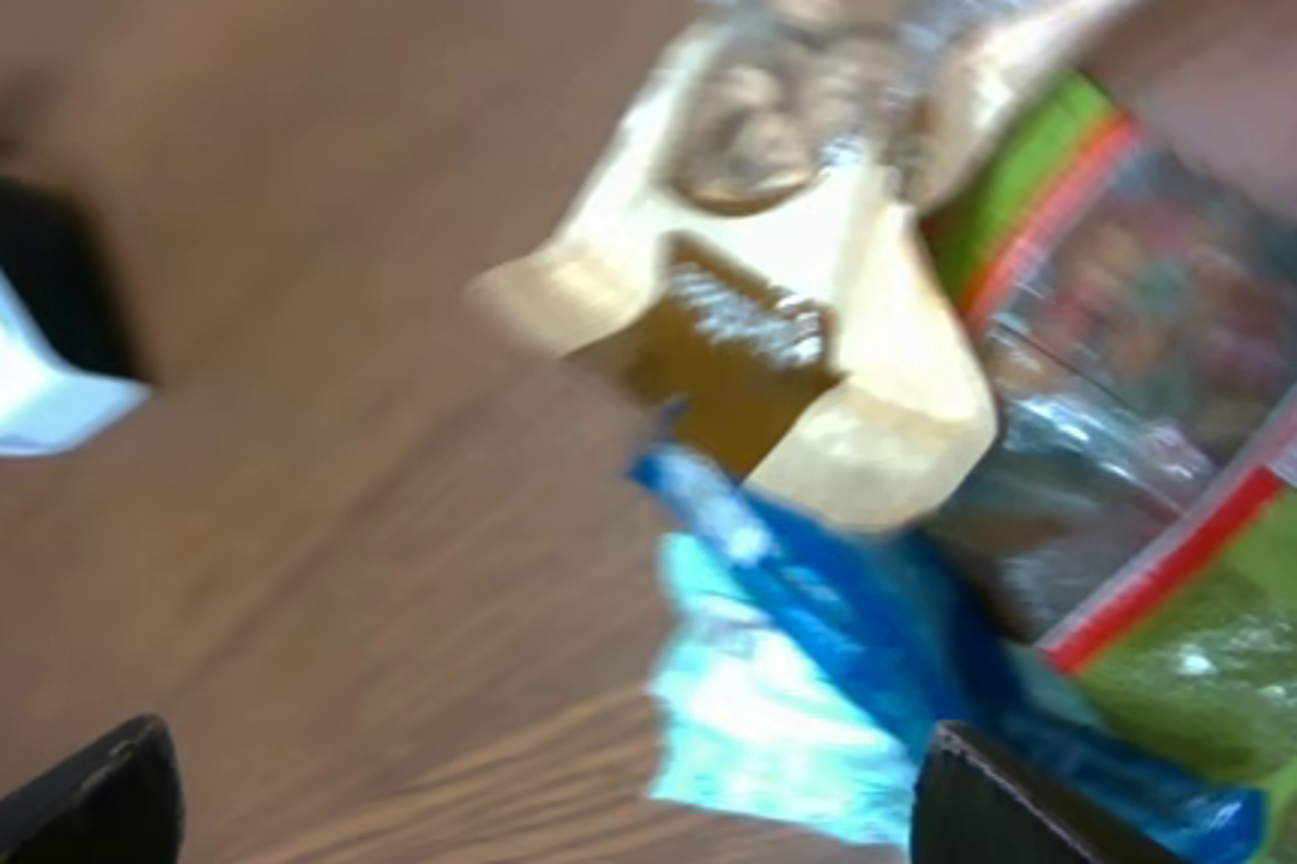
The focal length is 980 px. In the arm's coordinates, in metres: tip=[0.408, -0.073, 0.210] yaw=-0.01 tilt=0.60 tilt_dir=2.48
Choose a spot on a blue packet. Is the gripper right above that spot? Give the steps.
Blue packet: pixel (862, 597)
Going straight down, the gripper lands at: (878, 504)
Error right in the picture ≈ -0.001 m
Error up in the picture ≈ -0.022 m
Picture right, in the arm's axes = (cos(yaw), sin(yaw)) = (cos(-0.01), sin(-0.01)) = (1.000, -0.010)
Picture up, in the arm's axes = (-sin(yaw), cos(yaw)) = (0.010, 1.000)
Move = error right * picture right + error up * picture up = -0.001 * (1.000, -0.010) + (-0.022) * (0.010, 1.000) = (-0.001, -0.022) m
New position = tip + move = (0.408, -0.073) + (-0.001, -0.022) = (0.407, -0.095) m
Length of the move = sqrt((-0.001)^2 + (-0.022)^2) = 0.022 m
Lined up (within 0.02 m)? 0.022 >= 0.02, so no
